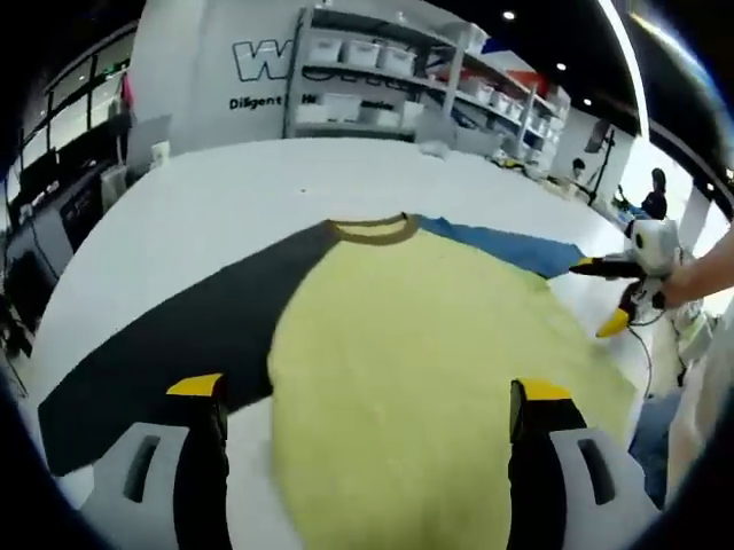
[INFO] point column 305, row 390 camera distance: 5.9 in
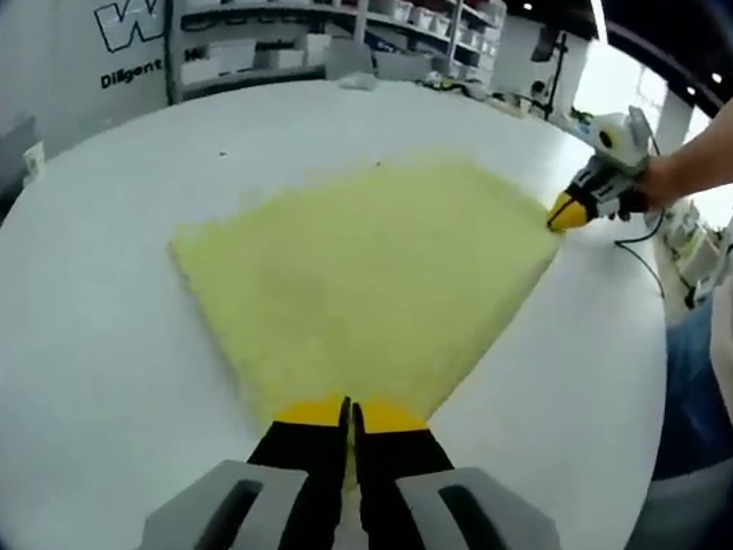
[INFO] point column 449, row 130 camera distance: 20.9 in
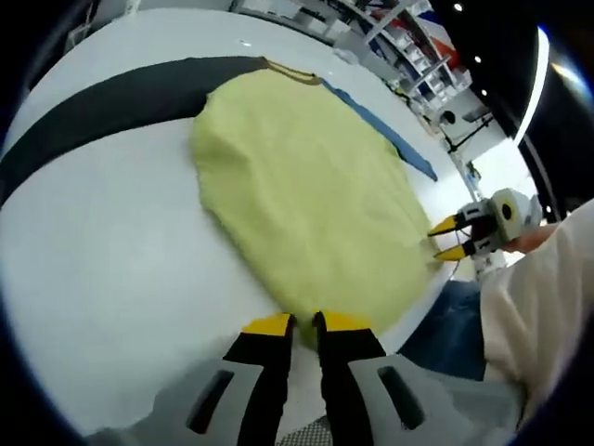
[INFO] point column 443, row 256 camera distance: 9.0 in
